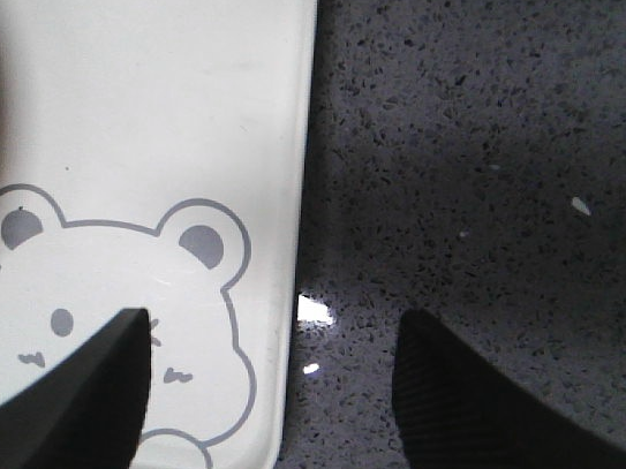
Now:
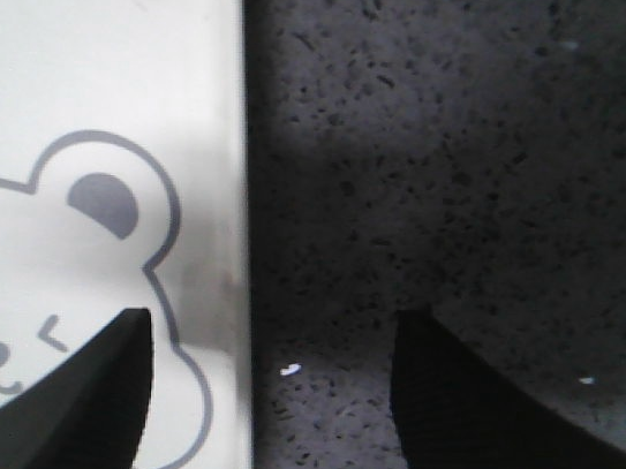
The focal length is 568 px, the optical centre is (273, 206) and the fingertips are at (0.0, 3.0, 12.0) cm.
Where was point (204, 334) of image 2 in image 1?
[256, 336]
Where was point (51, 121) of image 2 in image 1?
[176, 191]
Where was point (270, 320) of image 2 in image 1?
[300, 332]
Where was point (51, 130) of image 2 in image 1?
[175, 197]
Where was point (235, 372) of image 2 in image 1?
[275, 366]
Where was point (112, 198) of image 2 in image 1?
[207, 242]
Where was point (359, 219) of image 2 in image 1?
[364, 265]
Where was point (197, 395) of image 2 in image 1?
[246, 382]
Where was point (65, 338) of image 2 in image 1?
[160, 336]
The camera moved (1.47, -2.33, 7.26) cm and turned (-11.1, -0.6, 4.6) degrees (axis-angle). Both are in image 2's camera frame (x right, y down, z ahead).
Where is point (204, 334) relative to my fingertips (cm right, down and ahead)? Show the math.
In image 1: (256, 336)
Lens distortion: small
Without the rotation = (256, 336) rotated by (11.1, 0.6, -4.6) degrees = (268, 225)
Disparity in y = 225 - 334 = -109 px
Pixels from centre = 225 - 206 = 19 px
Depth = (focal length * move down - pixels from centre * move ahead) / disparity = (568 * (-2.33) - 19 * 7.26) / (-109) = (-1323.44 - 137.94) / (-109) = -1461.38 / (-109) = 13.4 cm
Right of the camera = (x - centre x) * depth / focal length = (204 - 273) * 13.4 / 568 = -1.6 cm
Down from the camera = (y - centre y) * depth / focal length = (334 - 206) * 13.4 / 568 = 3.0 cm
Offset = (right, down, depth) - fingertips = (-1.6, 3.0, 13.4) - (0.0, 3.0, 12.0) = (-1.6, 0.0, 1.4) cm
Would the fingertips close on that exact spot? maybe
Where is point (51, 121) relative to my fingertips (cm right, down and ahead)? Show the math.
In image 1: (176, 191)
Lens distortion: small
Without the rotation = (176, 191) rotated by (11.1, 0.6, -4.6) degrees = (175, 87)
Disparity in x = 175 - 51 = 124 px
Pixels from centre = 175 - 273 = -98 px
Depth = (focal length * move right - pixels from centre * move ahead) / disparity = (568 * 1.47 - (-98) * 7.26) / 124 = (834.96 - (-711.48)) / 124 = 1546.44 / 124 = 12.5 cm
Right of the camera = (x - centre x) * depth / focal length = (51 - 273) * 12.5 / 568 = -4.9 cm
Down from the camera = (y - centre y) * depth / focal length = (121 - 206) * 12.5 / 568 = -1.9 cm
Offset = (right, down, depth) - fingertips = (-4.9, -1.9, 12.5) - (0.0, 3.0, 12.0) = (-4.9, -4.9, 0.5) cm
Would the fingertips close on that exact spot? no
